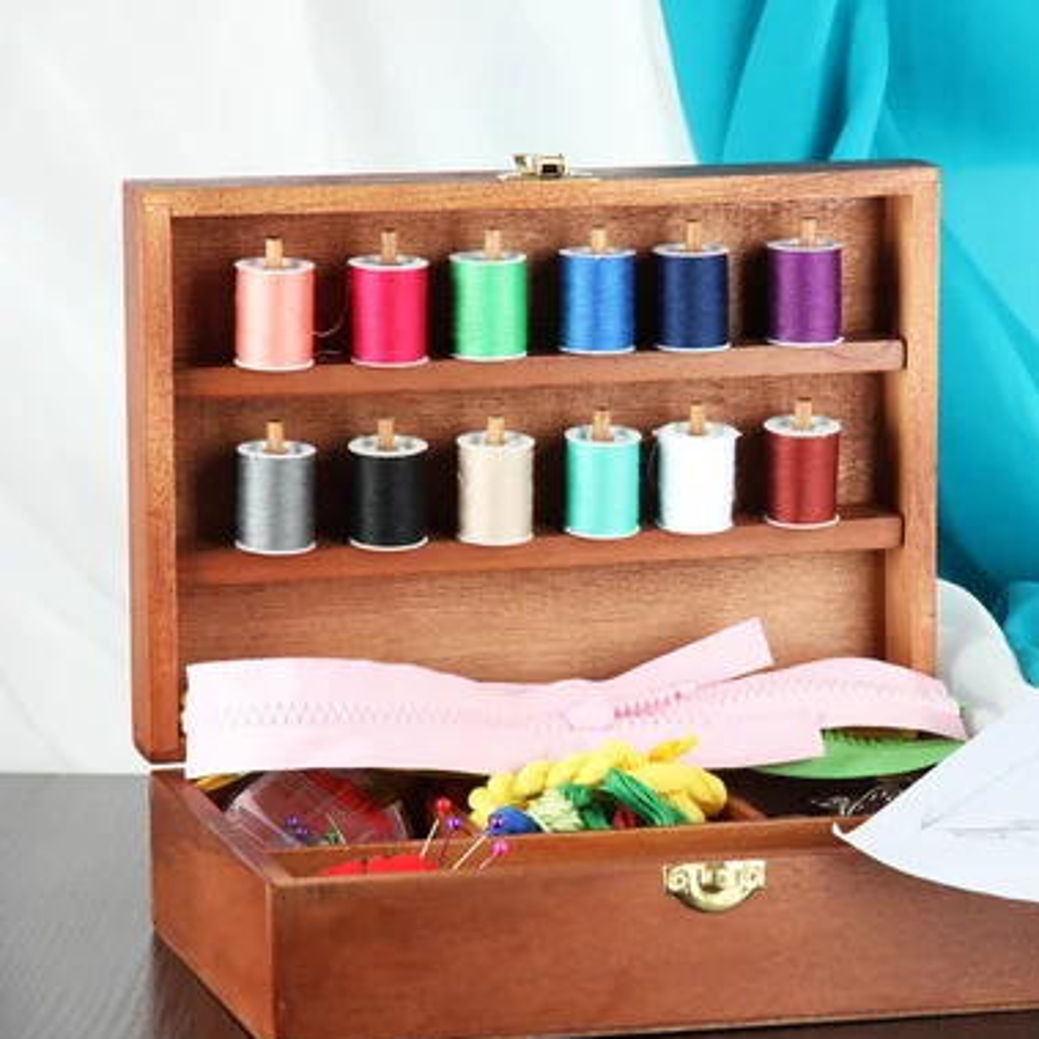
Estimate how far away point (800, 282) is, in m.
1.59
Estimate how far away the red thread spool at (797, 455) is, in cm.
159.5
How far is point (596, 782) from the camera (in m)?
1.50
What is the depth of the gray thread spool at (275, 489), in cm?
154.5
